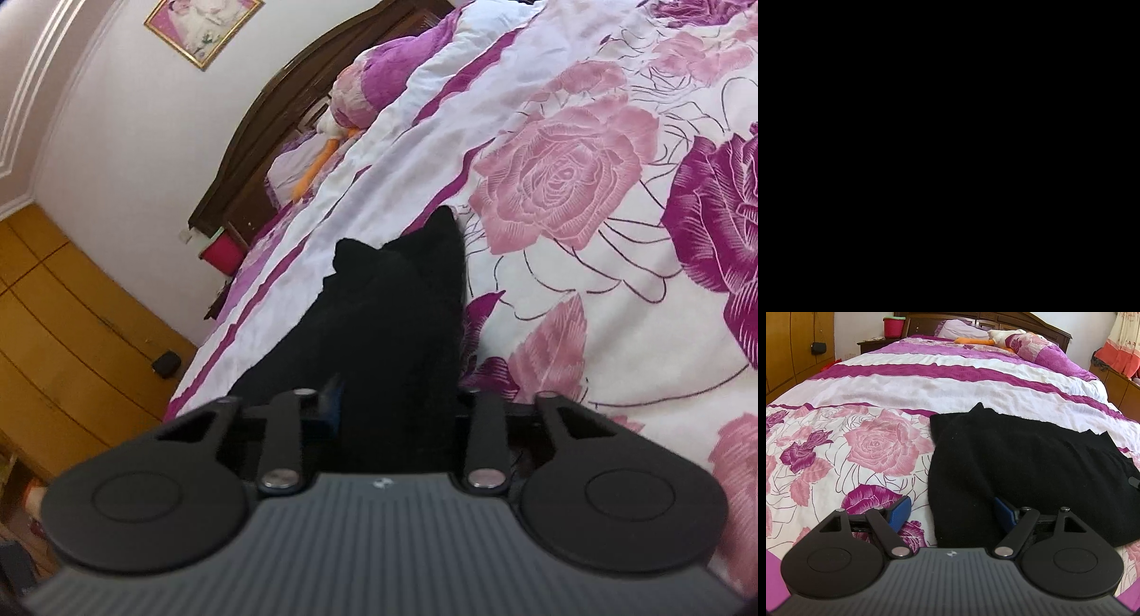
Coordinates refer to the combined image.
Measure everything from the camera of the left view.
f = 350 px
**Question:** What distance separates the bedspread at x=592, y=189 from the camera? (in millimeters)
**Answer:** I'd estimate 125 millimeters.

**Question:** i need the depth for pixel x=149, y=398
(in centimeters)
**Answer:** Close to 195.2 centimeters.

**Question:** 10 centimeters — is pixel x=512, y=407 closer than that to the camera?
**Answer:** yes

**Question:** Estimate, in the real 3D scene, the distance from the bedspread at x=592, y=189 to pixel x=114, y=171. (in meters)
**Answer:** Close to 2.818 meters.

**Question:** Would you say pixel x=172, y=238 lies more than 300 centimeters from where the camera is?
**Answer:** no

